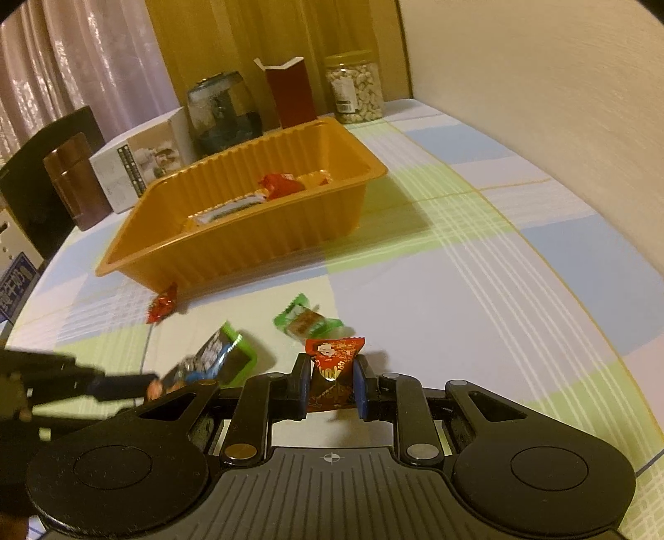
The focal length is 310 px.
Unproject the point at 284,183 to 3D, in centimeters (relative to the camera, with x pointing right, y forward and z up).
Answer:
(-5.5, 34.1, 11.8)

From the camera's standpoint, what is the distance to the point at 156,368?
0.724 feet

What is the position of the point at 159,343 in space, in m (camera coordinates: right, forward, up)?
(-0.151, 0.239, -0.049)

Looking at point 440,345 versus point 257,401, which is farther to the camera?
point 440,345

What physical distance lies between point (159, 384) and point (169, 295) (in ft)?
0.339

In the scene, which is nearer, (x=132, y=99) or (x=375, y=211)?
(x=375, y=211)

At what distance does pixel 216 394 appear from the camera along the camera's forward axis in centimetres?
8.3

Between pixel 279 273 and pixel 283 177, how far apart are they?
0.142 m

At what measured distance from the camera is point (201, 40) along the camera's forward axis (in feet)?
1.441

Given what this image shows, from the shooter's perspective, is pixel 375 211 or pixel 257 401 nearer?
pixel 257 401

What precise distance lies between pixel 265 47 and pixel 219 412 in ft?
2.187

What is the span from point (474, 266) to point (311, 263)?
0.444 feet

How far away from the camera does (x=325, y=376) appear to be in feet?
0.433

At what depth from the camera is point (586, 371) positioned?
0.463ft

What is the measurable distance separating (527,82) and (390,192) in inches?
9.49

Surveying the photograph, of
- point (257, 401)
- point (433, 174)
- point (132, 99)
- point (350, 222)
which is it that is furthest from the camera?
point (132, 99)

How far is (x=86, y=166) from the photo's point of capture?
0.447 meters

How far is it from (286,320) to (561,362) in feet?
0.602

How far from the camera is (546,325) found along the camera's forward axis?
173 mm

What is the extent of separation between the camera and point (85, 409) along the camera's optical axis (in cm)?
19.8

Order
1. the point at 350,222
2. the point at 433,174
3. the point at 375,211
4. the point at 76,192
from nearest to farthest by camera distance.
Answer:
the point at 350,222, the point at 375,211, the point at 433,174, the point at 76,192

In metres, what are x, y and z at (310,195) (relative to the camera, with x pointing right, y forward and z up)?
(-0.016, 0.222, 0.067)

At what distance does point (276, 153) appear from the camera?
377 millimetres
